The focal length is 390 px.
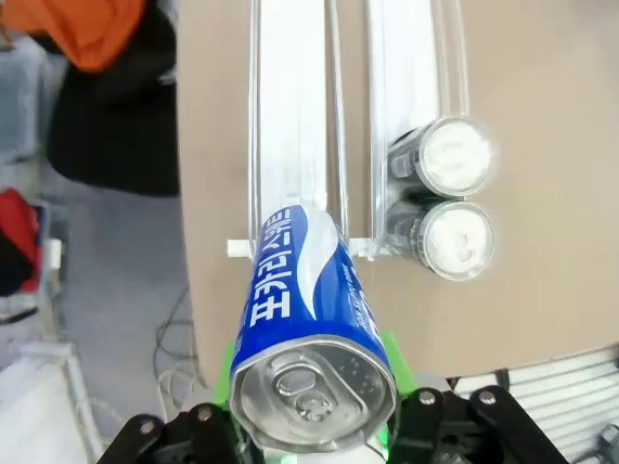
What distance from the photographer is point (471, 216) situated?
0.838ft

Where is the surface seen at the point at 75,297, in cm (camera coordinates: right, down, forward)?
(-91.9, 25.0, 133.7)

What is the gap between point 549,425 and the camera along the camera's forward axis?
22.72 inches

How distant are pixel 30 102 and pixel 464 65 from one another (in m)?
1.440

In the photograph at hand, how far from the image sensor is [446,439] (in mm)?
98

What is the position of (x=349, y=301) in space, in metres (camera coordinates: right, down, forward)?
(0.013, 0.023, 0.128)

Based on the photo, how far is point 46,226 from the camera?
1.171 m

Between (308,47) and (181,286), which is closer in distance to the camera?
(308,47)

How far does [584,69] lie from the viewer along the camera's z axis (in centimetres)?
38.1

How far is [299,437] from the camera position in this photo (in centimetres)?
11.4

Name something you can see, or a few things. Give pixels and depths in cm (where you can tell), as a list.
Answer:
- blue-and-white aluminium can (305, 282): 13.3 cm
- white-and-clear plastic railed dispenser (292, 110)

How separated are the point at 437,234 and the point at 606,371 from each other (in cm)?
63.7

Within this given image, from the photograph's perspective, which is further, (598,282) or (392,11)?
(598,282)

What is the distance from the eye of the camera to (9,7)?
23.36 inches

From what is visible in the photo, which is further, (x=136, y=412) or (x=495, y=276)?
(x=136, y=412)

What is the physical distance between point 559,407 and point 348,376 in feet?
2.328

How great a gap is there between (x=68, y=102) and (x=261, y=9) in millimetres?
743

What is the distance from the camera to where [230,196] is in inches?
15.61
